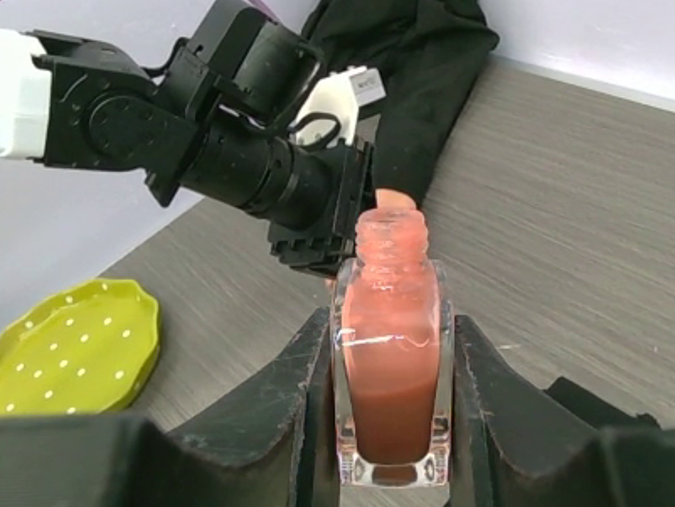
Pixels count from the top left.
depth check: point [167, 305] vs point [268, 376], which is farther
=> Point [167, 305]
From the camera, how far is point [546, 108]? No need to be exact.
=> 71 cm
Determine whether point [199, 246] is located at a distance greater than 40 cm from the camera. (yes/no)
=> Yes
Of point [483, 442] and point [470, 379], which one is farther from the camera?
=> Point [470, 379]
